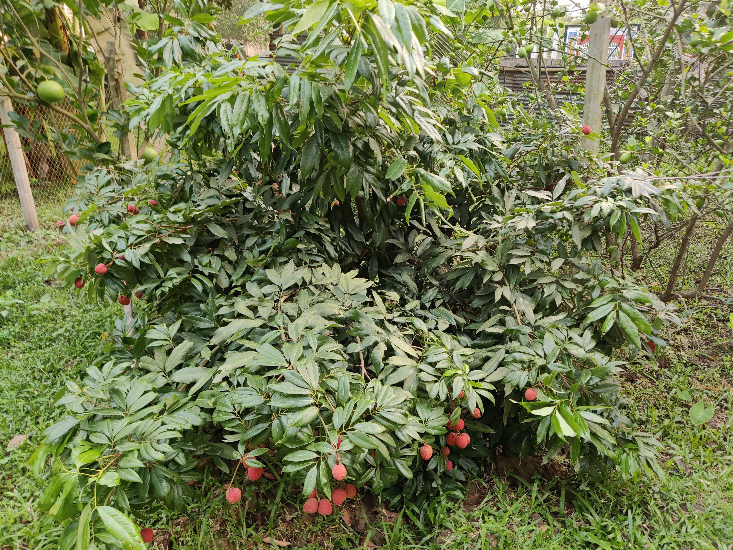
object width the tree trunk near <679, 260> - 0.04 m
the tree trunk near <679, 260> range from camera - 2.61 m
